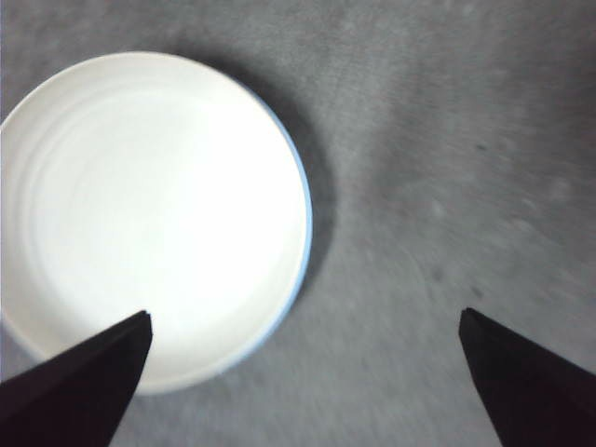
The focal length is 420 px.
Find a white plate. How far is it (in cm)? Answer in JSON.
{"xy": [149, 213], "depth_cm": 27.0}
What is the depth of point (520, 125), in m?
0.245
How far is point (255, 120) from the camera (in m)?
0.239
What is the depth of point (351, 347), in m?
0.261
